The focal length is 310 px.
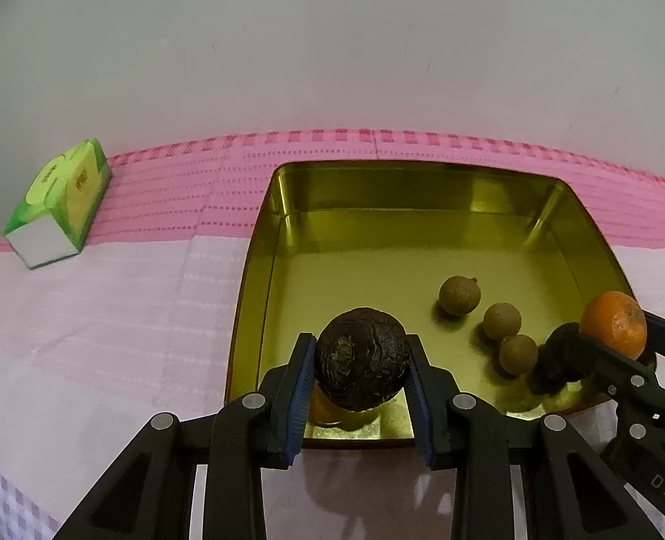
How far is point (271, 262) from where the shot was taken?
0.674 ft

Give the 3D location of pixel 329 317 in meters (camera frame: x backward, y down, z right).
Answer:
(-0.187, 0.029, -0.002)

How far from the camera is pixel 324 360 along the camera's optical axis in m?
0.102

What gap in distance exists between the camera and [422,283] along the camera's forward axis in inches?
7.87

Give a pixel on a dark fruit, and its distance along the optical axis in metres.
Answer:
(554, 364), 0.141 metres

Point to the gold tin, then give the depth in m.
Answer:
[406,182], 0.218 m

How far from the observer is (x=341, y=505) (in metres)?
0.121

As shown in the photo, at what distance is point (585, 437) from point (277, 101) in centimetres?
39.9

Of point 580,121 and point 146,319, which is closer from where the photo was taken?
point 146,319

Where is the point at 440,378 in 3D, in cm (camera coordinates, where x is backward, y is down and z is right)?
(-8.3, 3.2, 3.1)

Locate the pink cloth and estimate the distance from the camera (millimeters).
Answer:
[179,192], 272 millimeters

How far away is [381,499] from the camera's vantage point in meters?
0.122

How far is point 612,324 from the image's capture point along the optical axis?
3.73 inches

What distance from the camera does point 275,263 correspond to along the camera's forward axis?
21.3cm

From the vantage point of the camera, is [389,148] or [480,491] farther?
[389,148]

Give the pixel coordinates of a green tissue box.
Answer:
(61, 203)

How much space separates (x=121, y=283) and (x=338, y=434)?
0.651 feet

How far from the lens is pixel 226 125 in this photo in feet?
1.038

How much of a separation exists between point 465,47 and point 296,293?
28.8 cm

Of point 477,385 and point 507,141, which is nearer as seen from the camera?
point 477,385

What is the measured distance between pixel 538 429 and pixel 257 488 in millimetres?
68
